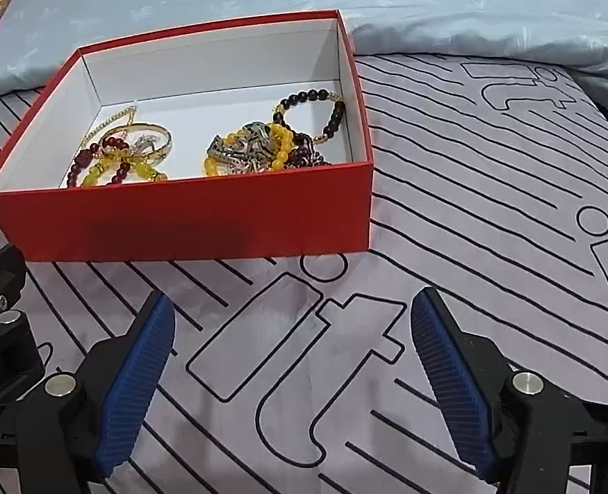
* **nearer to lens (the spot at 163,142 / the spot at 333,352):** the spot at 333,352
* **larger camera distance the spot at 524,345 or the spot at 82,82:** the spot at 82,82
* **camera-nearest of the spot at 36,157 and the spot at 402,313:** the spot at 402,313
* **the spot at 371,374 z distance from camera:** 19.7 cm
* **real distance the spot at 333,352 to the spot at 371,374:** 2.2 cm
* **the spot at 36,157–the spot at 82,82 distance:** 9.8 cm
